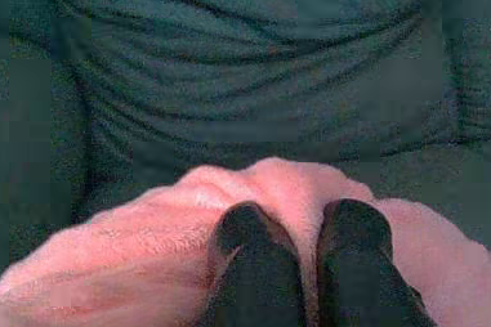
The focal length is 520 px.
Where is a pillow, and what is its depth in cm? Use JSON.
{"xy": [240, 30], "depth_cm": 57.4}
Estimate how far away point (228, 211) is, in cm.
9.8
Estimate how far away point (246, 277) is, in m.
0.072
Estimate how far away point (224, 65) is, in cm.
58.0
